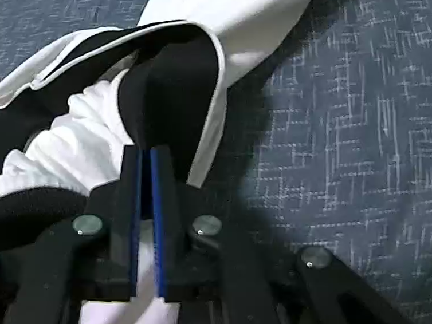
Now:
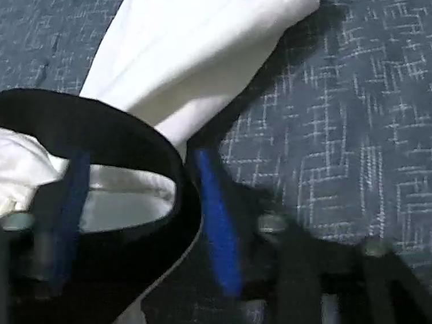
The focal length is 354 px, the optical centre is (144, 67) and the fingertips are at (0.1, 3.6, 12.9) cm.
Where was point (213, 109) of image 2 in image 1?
[249, 66]
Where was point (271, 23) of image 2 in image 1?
out of view
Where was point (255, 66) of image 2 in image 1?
[285, 30]
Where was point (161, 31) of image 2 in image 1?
[200, 1]
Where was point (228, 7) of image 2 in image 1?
out of view
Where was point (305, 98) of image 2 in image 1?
[329, 59]
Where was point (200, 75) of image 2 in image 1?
[237, 38]
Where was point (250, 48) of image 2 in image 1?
[280, 14]
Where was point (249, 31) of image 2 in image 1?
out of view
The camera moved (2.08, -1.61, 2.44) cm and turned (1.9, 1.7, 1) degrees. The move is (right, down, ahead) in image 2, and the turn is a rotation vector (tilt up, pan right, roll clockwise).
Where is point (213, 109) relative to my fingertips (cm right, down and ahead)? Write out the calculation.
In image 1: (249, 66)
Lens distortion: small
Corrected for the turn = (249, 66) rotated by (-1.9, -1.7, -1) degrees = (238, 76)
Disparity in y = 76 - 109 = -33 px
Pixels from centre = 76 - 67 = 9 px
Depth = (focal length * move down - pixels from centre * move ahead) / disparity = (354 * (-1.61) - 9 * 2.44) / (-33) = (-569.94 - 21.96) / (-33) = -591.9 / (-33) = 17.9 cm
Right of the camera = (x - centre x) * depth / focal length = (213 - 144) * 17.9 / 354 = 3.5 cm
Down from the camera = (y - centre y) * depth / focal length = (109 - 67) * 17.9 / 354 = 2.1 cm
Offset = (right, down, depth) - fingertips = (3.5, 2.1, 17.9) - (0.1, 3.6, 12.9) = (3.4, -1.5, 5.0) cm
Between the fingers? no
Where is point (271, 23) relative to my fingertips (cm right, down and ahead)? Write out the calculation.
In image 1: out of view, so can't triangulate
Depth by eye ≈ 16.4 cm
Right of the camera ≈ 6.2 cm
Down from the camera ≈ -2.1 cm
Offset = (right, down, depth) - fingertips = (6.2, -2.1, 16.4) - (0.1, 3.6, 12.9) = (6.1, -5.7, 3.5) cm
Between the fingers? no
